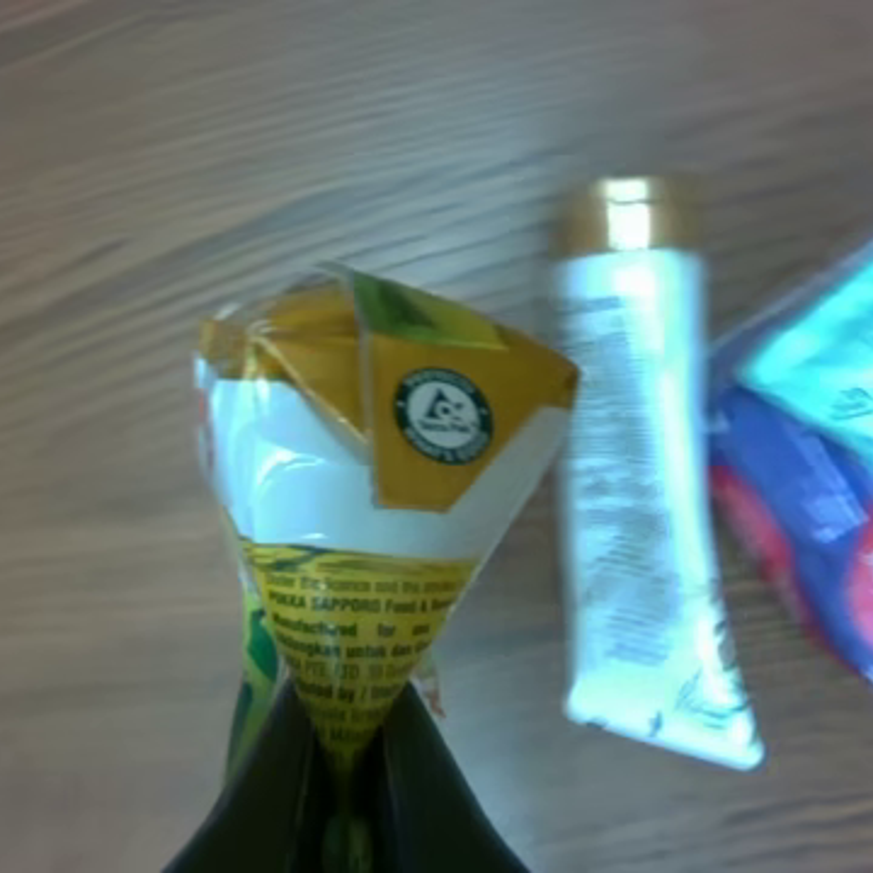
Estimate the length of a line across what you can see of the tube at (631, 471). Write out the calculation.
Real size ≈ 20.3 cm
Edge pixels: (596, 186), (666, 744)
Apparent size = √((666 − 596)² + (744 − 186)²) = 562 px
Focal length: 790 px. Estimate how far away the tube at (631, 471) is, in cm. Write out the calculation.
Depth = focal length × real size / apparent size = 790 × 20.3 / 562 = 28.5 cm
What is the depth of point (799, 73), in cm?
28.9
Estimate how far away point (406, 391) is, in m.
0.080
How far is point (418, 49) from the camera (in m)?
0.309
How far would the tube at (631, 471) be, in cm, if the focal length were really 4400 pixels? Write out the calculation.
Depth = focal length × real size / apparent size = 4400 × 20.3 / 562 = 158.9 cm
